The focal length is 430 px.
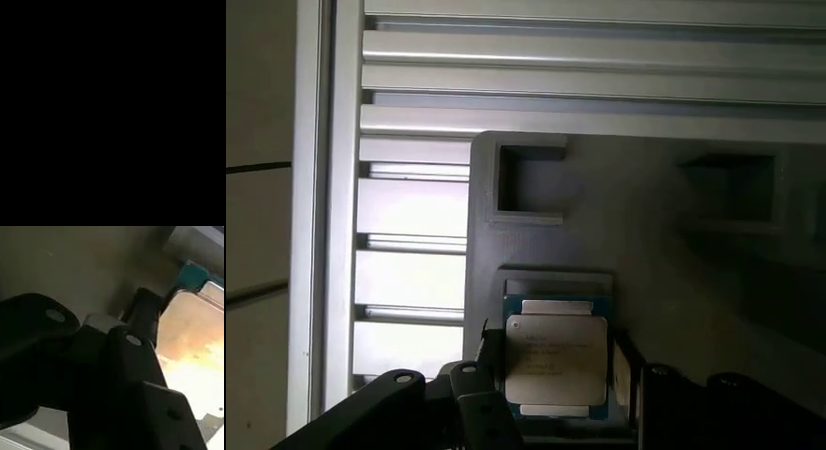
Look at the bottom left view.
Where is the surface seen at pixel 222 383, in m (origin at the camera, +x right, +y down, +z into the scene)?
(0.039, 0.016, 0.147)

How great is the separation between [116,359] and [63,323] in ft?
0.06

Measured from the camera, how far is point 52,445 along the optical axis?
0.24 m

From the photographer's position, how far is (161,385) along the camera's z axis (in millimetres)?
97

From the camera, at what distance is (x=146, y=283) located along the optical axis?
17.9 centimetres

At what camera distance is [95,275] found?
0.18 metres

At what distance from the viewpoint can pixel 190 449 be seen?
7.7cm

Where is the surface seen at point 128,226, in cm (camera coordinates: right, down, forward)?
(0.7, -4.3, 16.9)

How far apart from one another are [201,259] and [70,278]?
0.06 meters

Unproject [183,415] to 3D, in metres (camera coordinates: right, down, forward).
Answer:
(0.014, 0.016, 0.085)

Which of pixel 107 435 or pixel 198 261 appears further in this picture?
pixel 198 261

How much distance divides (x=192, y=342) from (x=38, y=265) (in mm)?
75

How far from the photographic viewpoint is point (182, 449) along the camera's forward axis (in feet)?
0.25

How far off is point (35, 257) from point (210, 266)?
0.229 feet

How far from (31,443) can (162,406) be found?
170 mm

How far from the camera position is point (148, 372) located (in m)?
0.10

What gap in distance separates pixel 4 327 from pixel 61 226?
3.33 inches

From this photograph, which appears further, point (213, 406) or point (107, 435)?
point (213, 406)

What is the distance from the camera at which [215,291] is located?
13.3 cm

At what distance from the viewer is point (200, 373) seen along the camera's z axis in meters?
0.15
